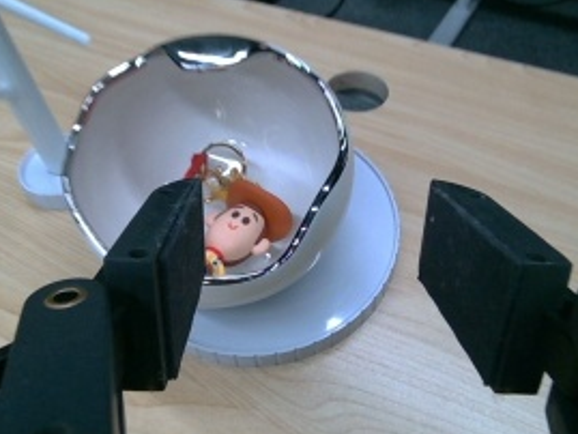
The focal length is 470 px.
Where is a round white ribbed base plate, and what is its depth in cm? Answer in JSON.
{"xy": [271, 331], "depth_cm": 23.7}
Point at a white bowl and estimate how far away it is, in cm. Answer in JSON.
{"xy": [215, 87], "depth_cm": 26.5}
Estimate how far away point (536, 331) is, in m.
0.075
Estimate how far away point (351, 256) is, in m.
0.261
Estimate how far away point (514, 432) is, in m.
0.215
